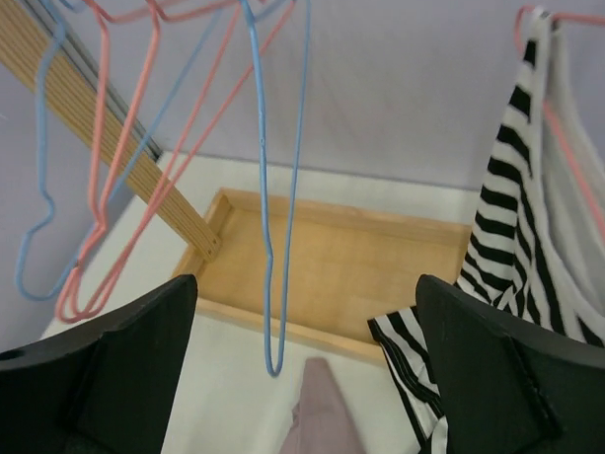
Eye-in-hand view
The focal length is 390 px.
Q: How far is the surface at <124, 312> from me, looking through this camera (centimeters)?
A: Depth: 11 centimetres.
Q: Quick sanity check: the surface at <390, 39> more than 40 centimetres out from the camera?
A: yes
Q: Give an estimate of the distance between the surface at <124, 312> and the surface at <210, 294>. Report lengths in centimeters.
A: 60 centimetres
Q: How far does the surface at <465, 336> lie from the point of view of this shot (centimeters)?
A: Around 10 centimetres.
